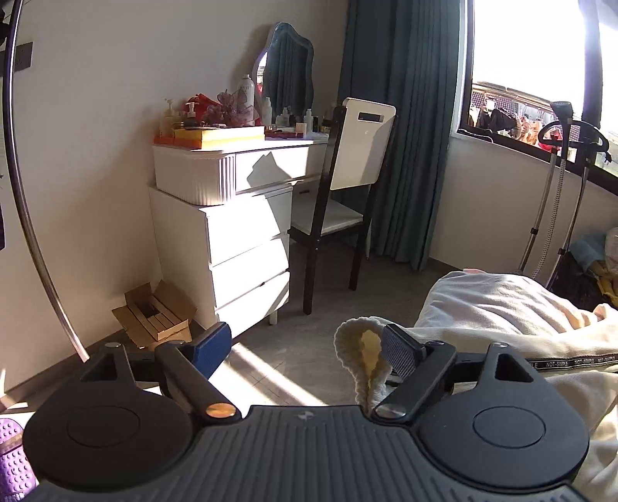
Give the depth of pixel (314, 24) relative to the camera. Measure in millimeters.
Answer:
1173mm
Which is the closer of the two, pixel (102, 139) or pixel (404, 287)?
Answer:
pixel (102, 139)
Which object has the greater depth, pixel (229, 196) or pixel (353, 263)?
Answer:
pixel (353, 263)
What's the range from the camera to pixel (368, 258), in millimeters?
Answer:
1778mm
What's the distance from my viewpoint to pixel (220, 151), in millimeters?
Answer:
685mm
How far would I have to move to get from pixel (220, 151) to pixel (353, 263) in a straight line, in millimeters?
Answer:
926mm
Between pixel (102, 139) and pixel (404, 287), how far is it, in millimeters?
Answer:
1561mm
